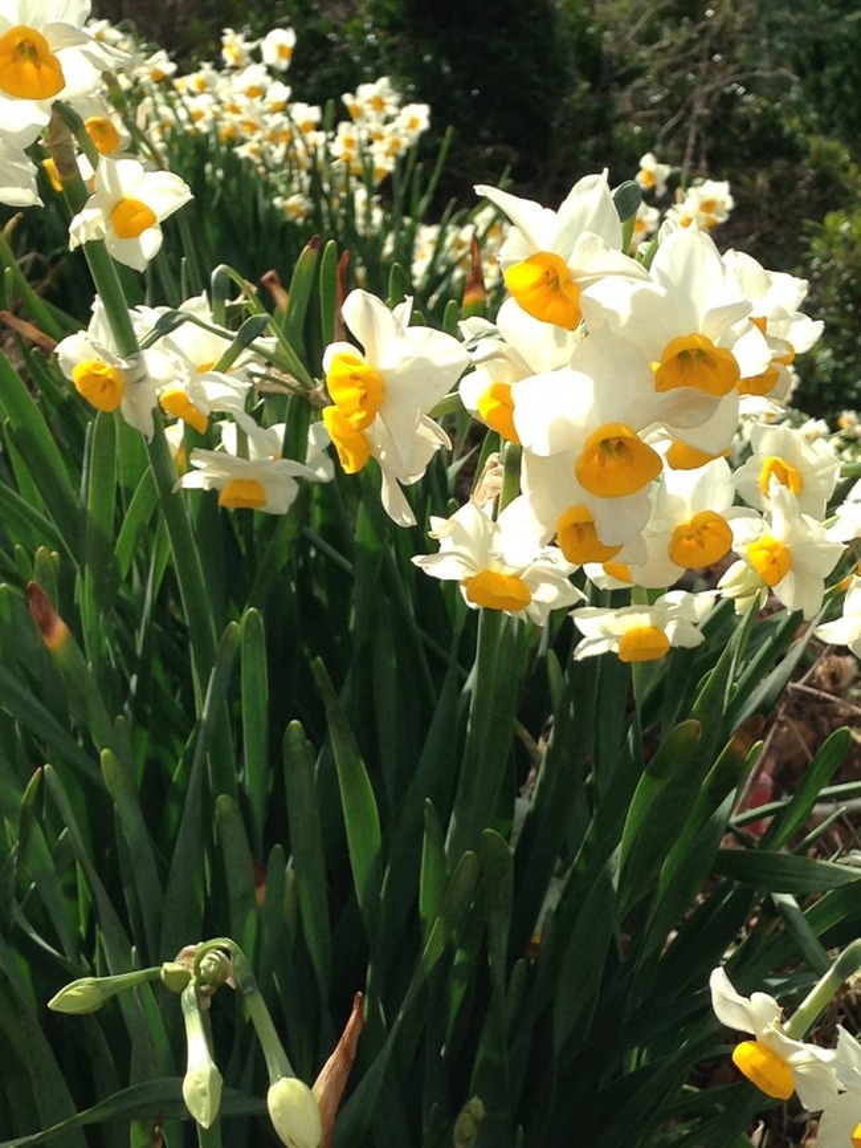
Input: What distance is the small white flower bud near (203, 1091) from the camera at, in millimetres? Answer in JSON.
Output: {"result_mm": 402}
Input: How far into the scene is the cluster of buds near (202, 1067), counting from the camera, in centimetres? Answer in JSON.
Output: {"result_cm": 40.7}
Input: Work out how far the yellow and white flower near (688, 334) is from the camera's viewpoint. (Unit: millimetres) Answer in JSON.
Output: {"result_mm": 397}
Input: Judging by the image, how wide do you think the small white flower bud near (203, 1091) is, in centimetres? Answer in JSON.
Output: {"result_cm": 0.8}
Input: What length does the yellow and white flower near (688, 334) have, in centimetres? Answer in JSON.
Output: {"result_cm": 4.4}
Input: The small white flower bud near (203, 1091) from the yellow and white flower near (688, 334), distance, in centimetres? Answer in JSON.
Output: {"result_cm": 19.3}
